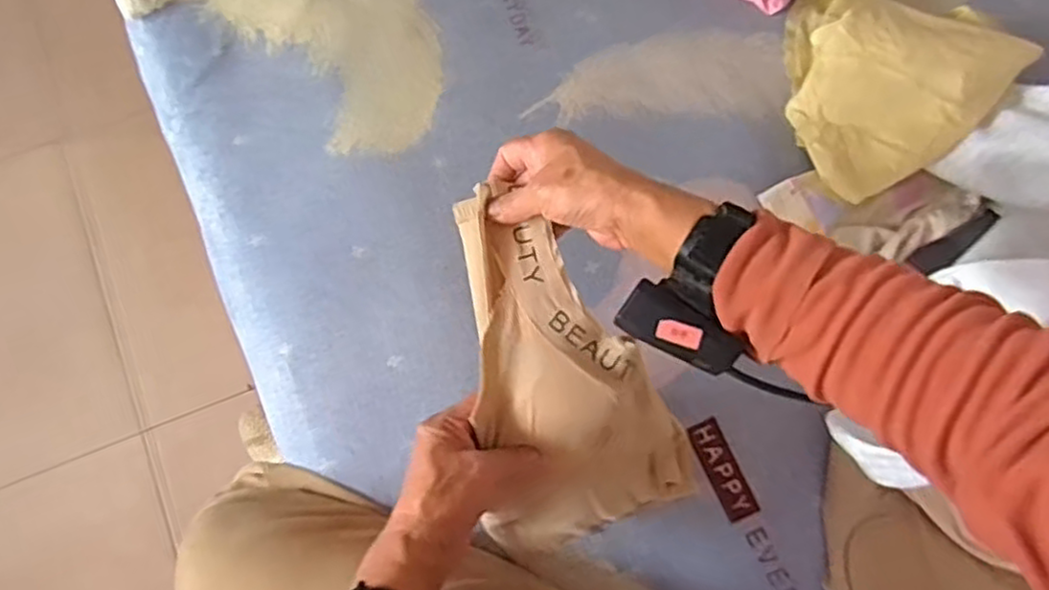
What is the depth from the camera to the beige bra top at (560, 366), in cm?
50.7
